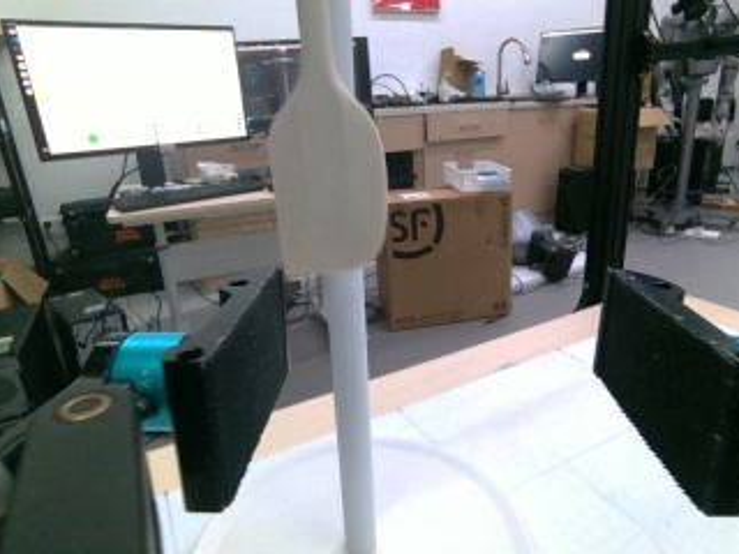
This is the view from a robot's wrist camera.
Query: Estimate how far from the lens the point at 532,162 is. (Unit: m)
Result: ~3.147 metres
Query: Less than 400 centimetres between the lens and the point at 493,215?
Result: yes
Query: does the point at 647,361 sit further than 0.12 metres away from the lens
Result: no
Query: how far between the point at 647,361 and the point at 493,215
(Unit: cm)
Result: ~191.7 centimetres
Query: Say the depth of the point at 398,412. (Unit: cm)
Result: ~45.1 centimetres
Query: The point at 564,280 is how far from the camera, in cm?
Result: ~244.9 centimetres
